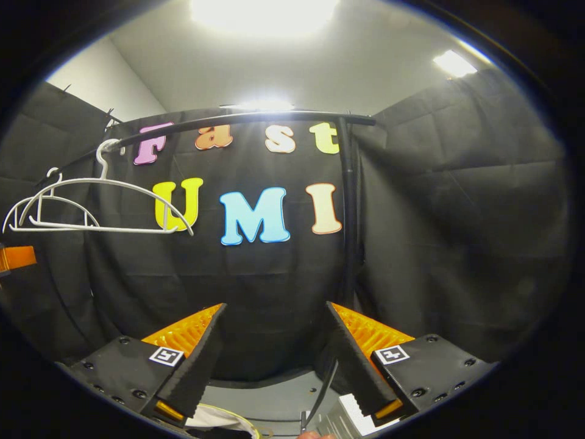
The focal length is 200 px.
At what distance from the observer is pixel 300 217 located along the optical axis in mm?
928

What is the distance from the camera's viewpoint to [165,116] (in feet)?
2.93

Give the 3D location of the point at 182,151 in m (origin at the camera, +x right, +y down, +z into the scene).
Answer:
(-0.603, -0.437, 0.904)

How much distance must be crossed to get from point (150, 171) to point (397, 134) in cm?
130.2

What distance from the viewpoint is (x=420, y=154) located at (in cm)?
65.6

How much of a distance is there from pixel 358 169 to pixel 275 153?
0.45 meters

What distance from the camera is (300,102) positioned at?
7.992ft

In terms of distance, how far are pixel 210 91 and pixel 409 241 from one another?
3099mm

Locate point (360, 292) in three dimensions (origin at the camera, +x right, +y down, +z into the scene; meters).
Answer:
(0.347, 0.409, 0.877)

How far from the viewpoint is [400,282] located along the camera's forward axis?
676 millimetres

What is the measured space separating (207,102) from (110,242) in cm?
277.5

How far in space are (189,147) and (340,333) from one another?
1150 mm

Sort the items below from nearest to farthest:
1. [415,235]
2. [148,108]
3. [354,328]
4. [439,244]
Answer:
1. [354,328]
2. [439,244]
3. [415,235]
4. [148,108]

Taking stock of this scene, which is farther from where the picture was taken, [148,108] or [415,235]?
[148,108]

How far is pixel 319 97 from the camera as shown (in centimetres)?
232.3

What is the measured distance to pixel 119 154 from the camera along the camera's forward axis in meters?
0.77

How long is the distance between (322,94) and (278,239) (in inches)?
101.74

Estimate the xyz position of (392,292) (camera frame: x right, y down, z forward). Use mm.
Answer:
(429, 341, 694)

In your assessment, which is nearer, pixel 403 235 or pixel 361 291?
pixel 403 235

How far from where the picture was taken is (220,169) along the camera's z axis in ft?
3.04

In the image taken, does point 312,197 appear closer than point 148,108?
Yes

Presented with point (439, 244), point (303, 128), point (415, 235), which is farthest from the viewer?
point (303, 128)

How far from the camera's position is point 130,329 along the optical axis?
61.2 cm
